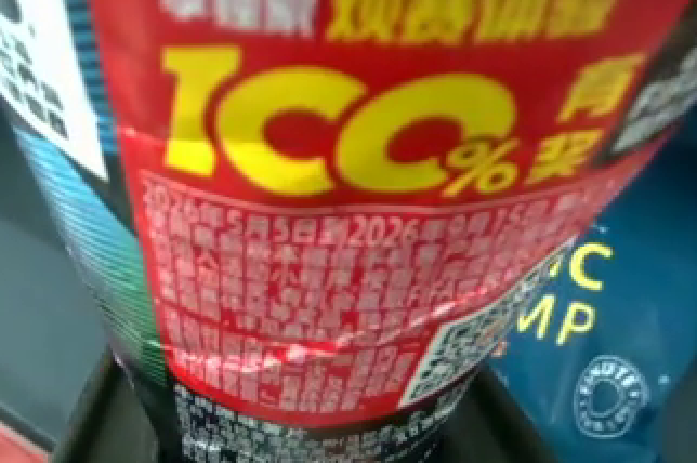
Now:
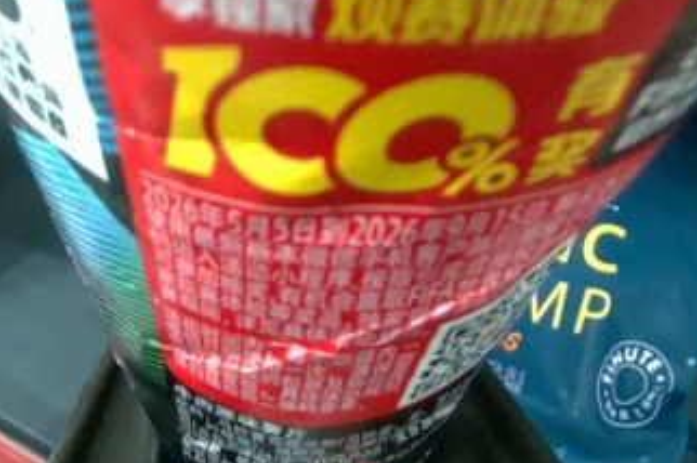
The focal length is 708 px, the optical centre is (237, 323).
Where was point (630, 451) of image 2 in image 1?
[602, 461]
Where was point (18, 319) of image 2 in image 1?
[6, 301]
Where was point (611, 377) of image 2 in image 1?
[588, 389]
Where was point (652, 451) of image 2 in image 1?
[623, 462]
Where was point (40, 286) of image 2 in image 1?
[30, 271]
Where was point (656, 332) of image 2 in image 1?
[633, 349]
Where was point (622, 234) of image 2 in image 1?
[608, 255]
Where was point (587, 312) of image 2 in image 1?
[571, 325]
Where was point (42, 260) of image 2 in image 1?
[34, 246]
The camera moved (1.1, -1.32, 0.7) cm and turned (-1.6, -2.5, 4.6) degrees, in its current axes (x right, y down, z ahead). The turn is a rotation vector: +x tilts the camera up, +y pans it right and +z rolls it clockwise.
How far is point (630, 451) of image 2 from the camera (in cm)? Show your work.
In image 1: (602, 461)
Lens distortion: small
With the camera's turn undone = (602, 461) rotated by (1.6, 2.5, -4.6) degrees = (650, 412)
Shift in y = 412 - 451 = -39 px
Pixels from centre = 412 - 323 = 89 px
Depth = (focal length × move down - pixels from centre × move ahead) / shift = (708 × (-1.32) - 89 × 0.7) / (-39) = (-934.56 - 62.3) / (-39) = -996.86 / (-39) = 25.6 cm
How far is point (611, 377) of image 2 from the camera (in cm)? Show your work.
In image 1: (588, 389)
Lens distortion: small
With the camera's turn undone = (588, 389) rotated by (1.6, 2.5, -4.6) degrees = (630, 340)
Shift in y = 340 - 377 = -37 px
Pixels from centre = 340 - 323 = 17 px
Depth = (focal length × move down - pixels from centre × move ahead) / shift = (708 × (-1.32) - 17 × 0.7) / (-37) = (-934.56 - 11.9) / (-37) = -946.46 / (-37) = 25.6 cm
